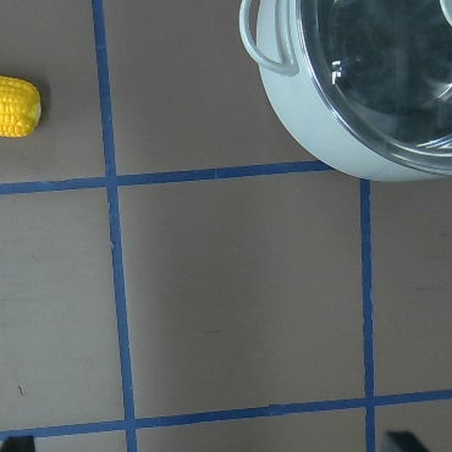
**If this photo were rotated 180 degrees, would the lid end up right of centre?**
No.

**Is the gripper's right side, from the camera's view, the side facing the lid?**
Yes.

